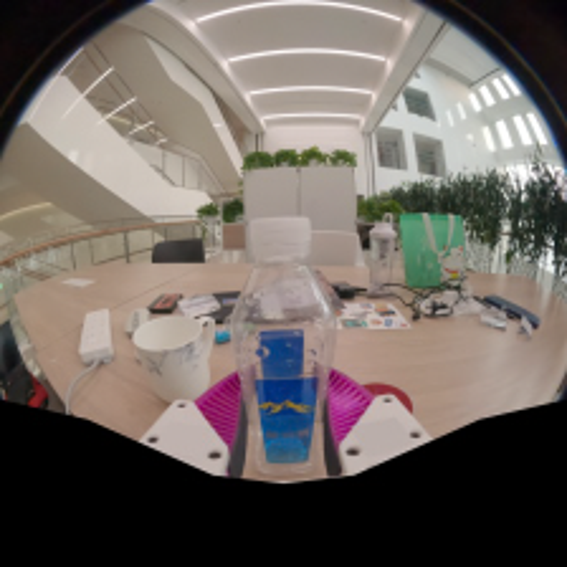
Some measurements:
Can you tell how far the spot at (x=360, y=221) is from the camera? Use feet. Digits only. -> 9.4
Looking at this photo, would you say the spot at (x=186, y=226) is nearer to the camera than the spot at (x=208, y=196)? -> yes
If I drew a straight line from the spot at (x=370, y=125) to the spot at (x=360, y=221), how long would it be? Use feet. Digits only. -> 18.1
what depth is the spot at (x=224, y=188) at
Use feet. Digits only. -> 22.3
